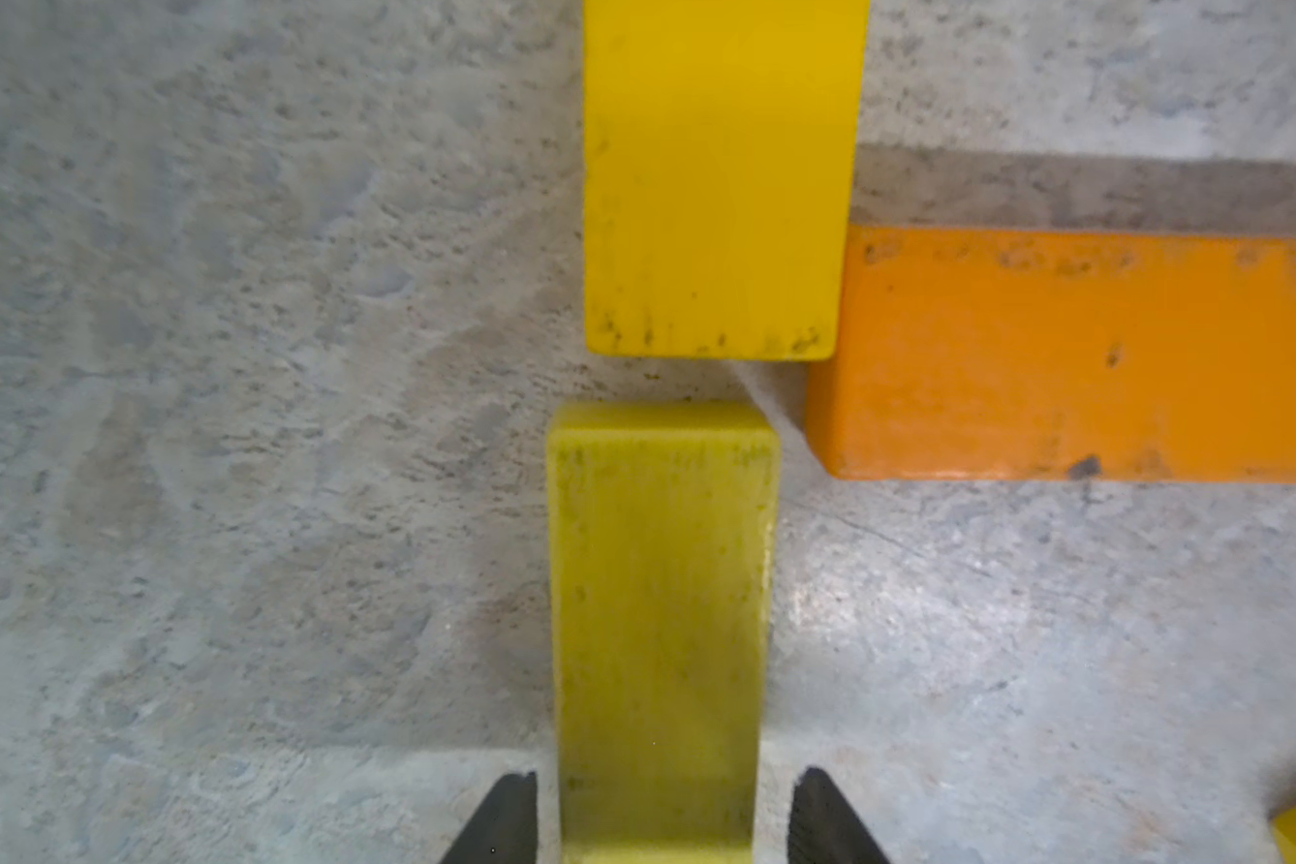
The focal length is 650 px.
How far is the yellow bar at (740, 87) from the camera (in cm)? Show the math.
True size ≈ 2.8 cm
Opposite edges: (584, 87), (859, 87)
Apparent size = 859 − 584 = 275 px
Distance from the camera = focal length × true size ÷ apparent size = 650 × 2.8 ÷ 275 = 6.6 cm
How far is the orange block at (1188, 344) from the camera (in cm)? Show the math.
True size ≈ 2.8 cm
Opposite edges: (1185, 479), (1191, 236)
Apparent size = √((1191 − 1185)² + (479 − 236)²) = 243 px
Distance from the camera = focal length × true size ÷ apparent size = 650 × 2.8 ÷ 243 = 7.5 cm
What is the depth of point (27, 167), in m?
0.077
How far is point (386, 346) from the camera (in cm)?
8.5
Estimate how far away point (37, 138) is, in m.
0.077
